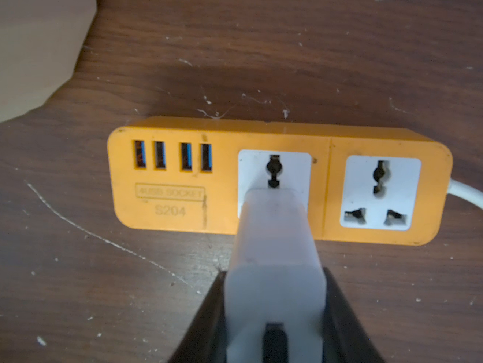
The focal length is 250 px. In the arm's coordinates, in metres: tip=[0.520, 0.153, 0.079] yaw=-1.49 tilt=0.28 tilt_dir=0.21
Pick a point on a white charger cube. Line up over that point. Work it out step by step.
White charger cube: at (273, 247)
Spot straight below the gripper: (267, 286)
Gap right in the picture: about 0.002 m
Gap up in the picture: about 0.026 m
Picture right, in the arm's axes = (cos(yaw), sin(yaw)) = (cos(-1.49), sin(-1.49)) = (0.081, -0.997)
Picture up, in the arm's axes = (-sin(yaw), cos(yaw)) = (0.997, 0.081)
Move = gap right * picture right + gap up * picture up = 0.002 * (0.081, -0.997) + 0.026 * (0.997, 0.081) = (0.026, 0.000) m
Target = tip + move = (0.520, 0.153) + (0.026, 0.000) = (0.546, 0.153) m
Length of the move = sqrt(0.026^2 + 0.000^2) = 0.026 m
Lined up to begin with (within 0.02 m)? 0.026 >= 0.02, so no
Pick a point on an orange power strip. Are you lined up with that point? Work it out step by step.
Orange power strip: at (176, 205)
Spot straight below the gripper: (267, 286)
Gap right in the picture: about -0.046 m
Gap up in the picture: about 0.018 m
Picture right, in the arm's axes = (cos(yaw), sin(yaw)) = (cos(-1.49), sin(-1.49)) = (0.081, -0.997)
Picture up, in the arm's axes = (-sin(yaw), cos(yaw)) = (0.997, 0.081)
Move = gap right * picture right + gap up * picture up = -0.046 * (0.081, -0.997) + 0.018 * (0.997, 0.081) = (0.014, 0.047) m
Target = tip + move = (0.520, 0.153) + (0.014, 0.047) = (0.534, 0.200) m
Length of the move = sqrt(0.014^2 + 0.047^2) = 0.049 m
Lined up (within 0.02 m)? 0.049 >= 0.02, so no
